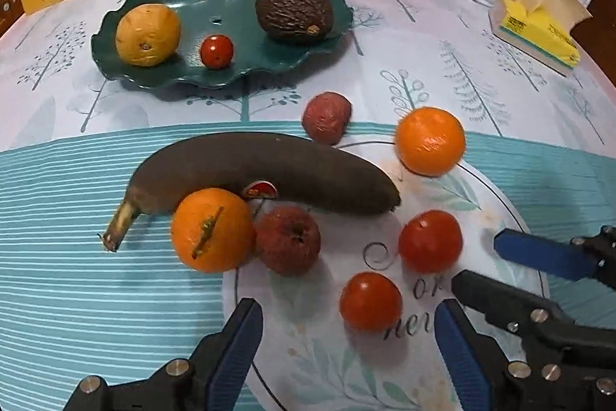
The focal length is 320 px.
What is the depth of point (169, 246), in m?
0.149
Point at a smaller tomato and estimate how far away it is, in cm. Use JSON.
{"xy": [370, 300], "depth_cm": 13.6}
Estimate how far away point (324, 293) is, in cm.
15.6
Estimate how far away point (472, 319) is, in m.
0.165
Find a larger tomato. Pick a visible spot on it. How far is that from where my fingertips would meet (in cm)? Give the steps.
Where the fingertips would meet: at (343, 307), depth ≈ 13.1 cm
Larger tomato: at (430, 240), depth ≈ 15.3 cm
Ahead = object depth - fingertip depth = 15.3 - 13.1 = 2.2 cm
Right of the fingertips ≈ 4.2 cm
Down from the fingertips ≈ -2.6 cm
Total distance = √(ahead² + right² + down²) = √(2.2² + 4.2² + (-2.6)²) = 5.4 cm
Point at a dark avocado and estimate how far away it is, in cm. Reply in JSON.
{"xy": [294, 7], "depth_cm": 19.6}
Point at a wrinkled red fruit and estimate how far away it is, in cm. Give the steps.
Pixel: (287, 240)
Opposite edges: (286, 203), (290, 276)
Apparent size = √((290 - 286)² + (276 - 203)²) = 73 px
True size ≈ 3.3 cm
Distance from the camera = focal length × true size / apparent size = 320 × 3.3 / 73 = 14.5 cm
